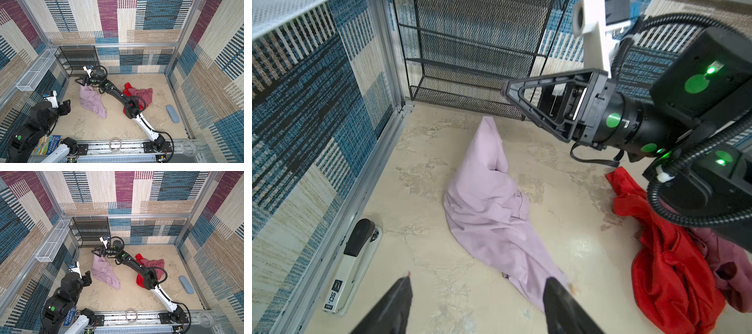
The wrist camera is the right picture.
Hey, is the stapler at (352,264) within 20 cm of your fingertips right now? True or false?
False
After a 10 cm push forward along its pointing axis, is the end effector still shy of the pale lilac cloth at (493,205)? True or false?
True
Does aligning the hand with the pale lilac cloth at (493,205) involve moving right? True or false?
True
